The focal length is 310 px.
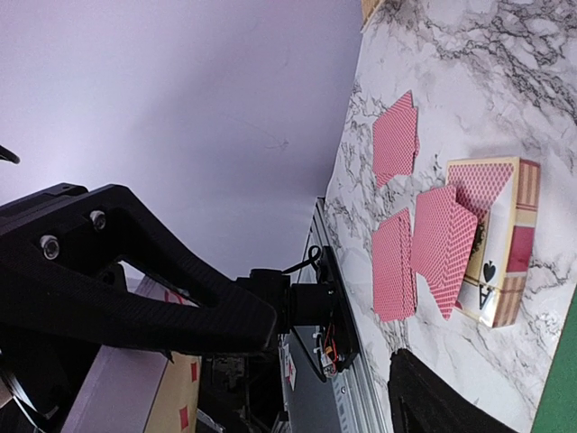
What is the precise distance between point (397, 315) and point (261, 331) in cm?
23.6

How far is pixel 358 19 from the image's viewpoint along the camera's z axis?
0.400 meters

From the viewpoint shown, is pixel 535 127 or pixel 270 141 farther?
pixel 270 141

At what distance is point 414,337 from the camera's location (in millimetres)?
232

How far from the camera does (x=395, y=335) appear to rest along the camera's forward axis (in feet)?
0.869

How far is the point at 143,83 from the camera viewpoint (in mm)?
428

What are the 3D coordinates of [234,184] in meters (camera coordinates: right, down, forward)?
(-0.084, -0.054, 0.561)

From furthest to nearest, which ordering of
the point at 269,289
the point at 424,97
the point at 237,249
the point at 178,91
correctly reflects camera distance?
the point at 237,249
the point at 178,91
the point at 269,289
the point at 424,97

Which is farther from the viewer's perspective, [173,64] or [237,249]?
[237,249]

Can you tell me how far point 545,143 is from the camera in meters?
0.119

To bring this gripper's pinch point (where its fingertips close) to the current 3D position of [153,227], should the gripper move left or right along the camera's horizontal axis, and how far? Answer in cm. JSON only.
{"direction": "left", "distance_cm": 4.0}

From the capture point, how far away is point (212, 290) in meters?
0.075

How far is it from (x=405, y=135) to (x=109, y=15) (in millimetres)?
447

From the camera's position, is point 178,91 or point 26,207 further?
point 178,91

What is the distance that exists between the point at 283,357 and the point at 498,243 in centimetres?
77.5

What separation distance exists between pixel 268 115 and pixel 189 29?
189 mm

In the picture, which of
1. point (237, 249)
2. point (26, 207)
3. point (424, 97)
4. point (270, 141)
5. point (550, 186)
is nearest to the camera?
point (26, 207)

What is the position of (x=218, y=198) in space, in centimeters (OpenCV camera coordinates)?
(-11.7, -3.0, 57.4)

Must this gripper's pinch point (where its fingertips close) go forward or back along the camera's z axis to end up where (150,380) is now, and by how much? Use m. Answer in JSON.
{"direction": "back", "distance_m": 0.025}

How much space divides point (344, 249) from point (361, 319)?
10.9 centimetres

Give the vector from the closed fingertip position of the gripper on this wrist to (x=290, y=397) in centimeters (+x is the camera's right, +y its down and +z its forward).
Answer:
(2.3, 39.5, 57.6)

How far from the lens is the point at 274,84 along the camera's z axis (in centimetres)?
45.8

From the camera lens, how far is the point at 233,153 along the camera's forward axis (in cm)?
52.4

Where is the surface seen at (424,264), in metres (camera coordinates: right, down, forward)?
(0.106, 0.037, 0.212)

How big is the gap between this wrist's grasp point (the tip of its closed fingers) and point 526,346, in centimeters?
13.5

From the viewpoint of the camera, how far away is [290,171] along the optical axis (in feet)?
1.824

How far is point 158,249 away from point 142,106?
453 mm
